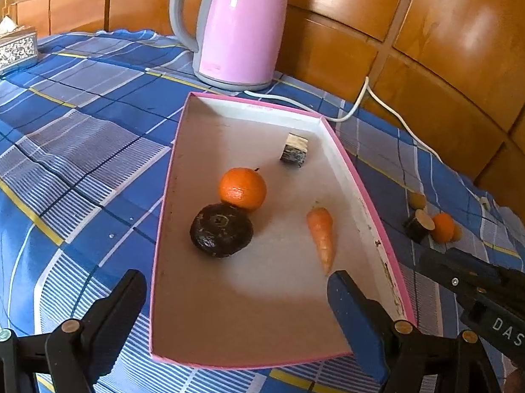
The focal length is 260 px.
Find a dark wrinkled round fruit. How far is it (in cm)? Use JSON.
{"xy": [222, 228], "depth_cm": 18.1}
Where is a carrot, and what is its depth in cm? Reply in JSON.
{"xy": [319, 221], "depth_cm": 21.4}
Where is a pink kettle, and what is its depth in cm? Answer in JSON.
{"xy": [234, 47], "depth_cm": 34.7}
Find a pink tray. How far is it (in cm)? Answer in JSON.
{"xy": [253, 308], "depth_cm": 16.8}
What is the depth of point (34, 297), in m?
0.147
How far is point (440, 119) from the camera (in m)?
0.425
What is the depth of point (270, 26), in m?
0.334
